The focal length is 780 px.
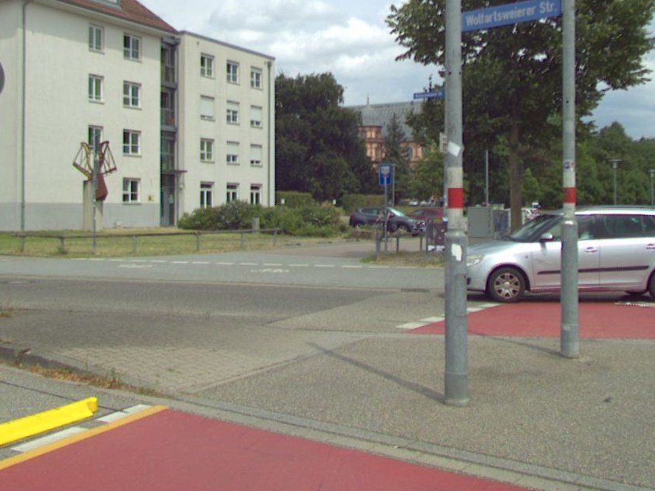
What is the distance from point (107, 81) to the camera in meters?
42.1

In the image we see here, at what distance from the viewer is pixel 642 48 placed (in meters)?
20.4

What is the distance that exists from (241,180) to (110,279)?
37.1 metres

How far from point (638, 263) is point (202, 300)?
6.89 meters

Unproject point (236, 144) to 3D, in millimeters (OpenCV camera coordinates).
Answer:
(-6320, -6756, 53129)

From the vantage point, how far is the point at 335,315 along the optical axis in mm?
10992

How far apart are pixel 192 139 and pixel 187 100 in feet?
7.99

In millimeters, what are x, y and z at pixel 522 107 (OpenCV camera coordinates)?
(5443, -3800, 22288)

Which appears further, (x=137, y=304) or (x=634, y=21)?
(x=634, y=21)

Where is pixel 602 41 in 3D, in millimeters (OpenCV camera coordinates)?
(7297, -5325, 21081)

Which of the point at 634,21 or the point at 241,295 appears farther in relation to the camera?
the point at 634,21

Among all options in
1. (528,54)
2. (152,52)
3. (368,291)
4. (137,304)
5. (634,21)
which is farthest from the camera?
(152,52)

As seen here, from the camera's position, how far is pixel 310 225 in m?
40.2

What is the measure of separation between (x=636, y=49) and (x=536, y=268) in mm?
10618

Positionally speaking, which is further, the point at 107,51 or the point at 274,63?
the point at 274,63

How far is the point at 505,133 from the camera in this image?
2218cm

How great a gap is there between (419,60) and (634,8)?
569 centimetres

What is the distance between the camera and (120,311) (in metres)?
11.1

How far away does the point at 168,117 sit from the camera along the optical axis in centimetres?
4817

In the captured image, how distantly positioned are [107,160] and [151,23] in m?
8.75

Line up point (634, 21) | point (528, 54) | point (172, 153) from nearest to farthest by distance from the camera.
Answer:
point (634, 21) → point (528, 54) → point (172, 153)

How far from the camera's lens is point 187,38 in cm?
4816

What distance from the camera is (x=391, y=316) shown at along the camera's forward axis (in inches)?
422
